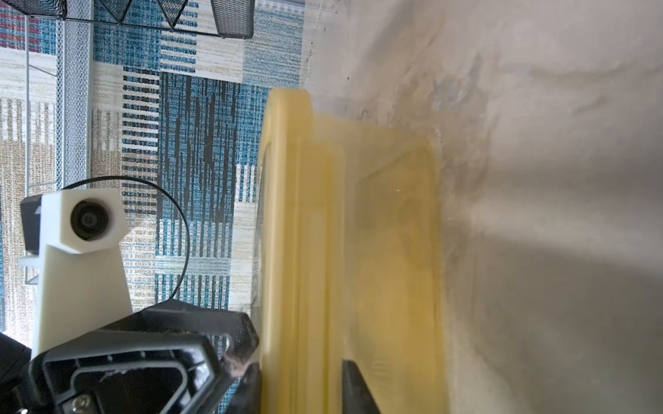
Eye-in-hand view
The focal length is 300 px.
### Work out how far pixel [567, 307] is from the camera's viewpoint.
8.0 centimetres.

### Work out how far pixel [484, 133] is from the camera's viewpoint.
10.8 centimetres.

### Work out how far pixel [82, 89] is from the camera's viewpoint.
44.3 centimetres.

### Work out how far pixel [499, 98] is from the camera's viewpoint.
10.3 centimetres.

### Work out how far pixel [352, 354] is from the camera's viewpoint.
15.7 centimetres.

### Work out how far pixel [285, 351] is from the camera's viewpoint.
8.4 centimetres.

